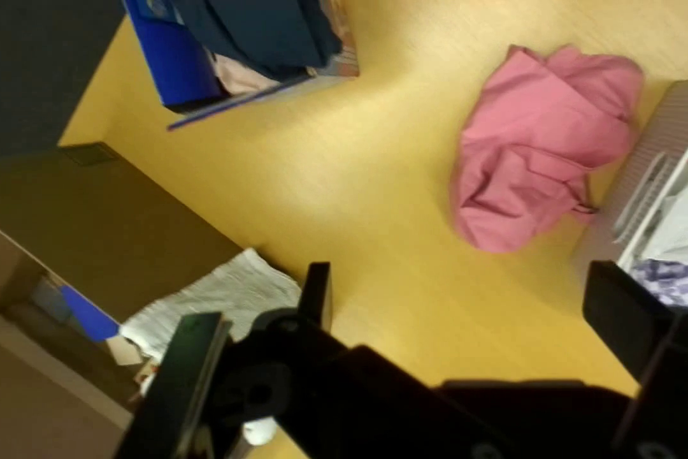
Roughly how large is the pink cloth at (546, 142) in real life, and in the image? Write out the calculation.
Actual size ≈ 24.5 cm
Edges: (525, 243), (566, 46)
Size in the image = √((566 - 525)² + (243 - 46)²) = 201 px
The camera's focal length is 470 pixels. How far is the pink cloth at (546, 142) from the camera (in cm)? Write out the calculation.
Distance = focal length × actual size / size in the image = 470 × 24.5 / 201 = 57.3 cm
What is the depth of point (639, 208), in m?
0.488
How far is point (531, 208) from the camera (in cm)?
58.8
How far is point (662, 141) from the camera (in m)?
0.506
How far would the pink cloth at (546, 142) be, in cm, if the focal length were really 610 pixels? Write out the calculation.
Distance = focal length × actual size / size in the image = 610 × 24.5 / 201 = 74.4 cm
